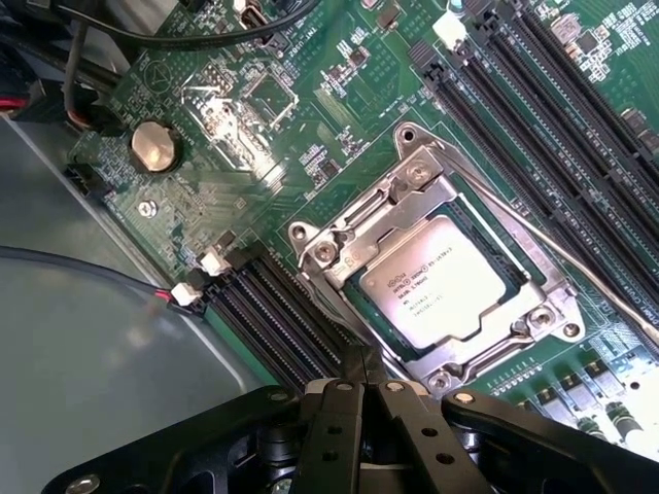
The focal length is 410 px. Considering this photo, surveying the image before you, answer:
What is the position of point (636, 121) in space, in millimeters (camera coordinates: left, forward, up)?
(-100, 130, 42)

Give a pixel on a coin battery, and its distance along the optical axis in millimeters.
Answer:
(155, 147), 166 millimeters

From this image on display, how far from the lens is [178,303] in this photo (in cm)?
17.3

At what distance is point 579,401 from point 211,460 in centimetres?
14.1

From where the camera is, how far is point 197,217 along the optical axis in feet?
0.576

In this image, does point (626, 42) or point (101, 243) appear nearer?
point (626, 42)

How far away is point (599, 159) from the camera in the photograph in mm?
133

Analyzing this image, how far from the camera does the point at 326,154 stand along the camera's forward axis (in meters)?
0.156

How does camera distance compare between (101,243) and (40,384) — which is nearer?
(40,384)

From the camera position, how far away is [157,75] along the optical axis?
0.164 meters

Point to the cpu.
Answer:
(445, 279)

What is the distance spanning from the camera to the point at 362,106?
0.149 metres

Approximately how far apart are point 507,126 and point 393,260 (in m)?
0.061

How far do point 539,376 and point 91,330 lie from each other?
169mm

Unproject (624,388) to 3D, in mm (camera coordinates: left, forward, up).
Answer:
(-112, 151, -52)

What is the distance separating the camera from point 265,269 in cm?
17.0

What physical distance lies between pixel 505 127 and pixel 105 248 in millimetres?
165

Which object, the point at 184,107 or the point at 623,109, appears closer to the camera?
the point at 623,109

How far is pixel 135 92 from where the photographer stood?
0.550 feet
